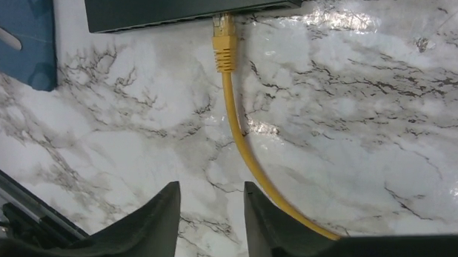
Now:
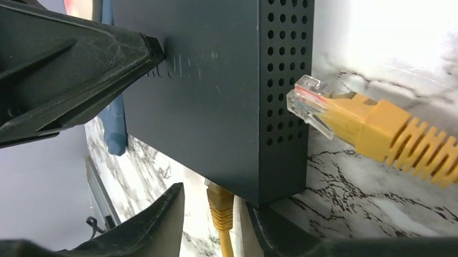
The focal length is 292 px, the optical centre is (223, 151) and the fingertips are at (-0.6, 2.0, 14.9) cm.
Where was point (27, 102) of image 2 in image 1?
out of view
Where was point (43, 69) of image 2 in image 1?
out of view
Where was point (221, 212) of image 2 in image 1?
[230, 50]
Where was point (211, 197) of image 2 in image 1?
[218, 40]
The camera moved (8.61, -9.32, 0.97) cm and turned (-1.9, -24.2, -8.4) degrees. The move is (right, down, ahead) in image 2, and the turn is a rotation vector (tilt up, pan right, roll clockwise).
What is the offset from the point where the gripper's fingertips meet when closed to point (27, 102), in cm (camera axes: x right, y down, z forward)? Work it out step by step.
In image 1: out of view, so can't triangulate
Depth ≈ 14.0 cm
Right of the camera = (x - centre x) · depth / focal length = (27 - 223) · 14.0 / 292 = -9.4 cm
Down from the camera = (y - centre y) · depth / focal length = (102 - 151) · 14.0 / 292 = -2.3 cm
From the fingertips = (right, down, depth) - fingertips = (-9.4, -2.3, 14.0) - (-0.6, 2.0, 14.9) = (-8.8, -4.3, -0.9) cm
If I closed now, would that point be between the fingertips? no
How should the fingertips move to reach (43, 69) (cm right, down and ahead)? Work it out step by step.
In image 1: out of view, so can't triangulate
Depth ≈ 13.7 cm
Right of the camera ≈ -8.6 cm
Down from the camera ≈ -3.9 cm
From the fingertips = (right, down, depth) - fingertips = (-8.6, -3.9, 13.7) - (-0.6, 2.0, 14.9) = (-8.0, -5.9, -1.2) cm
If I closed now, would that point be between the fingertips? no
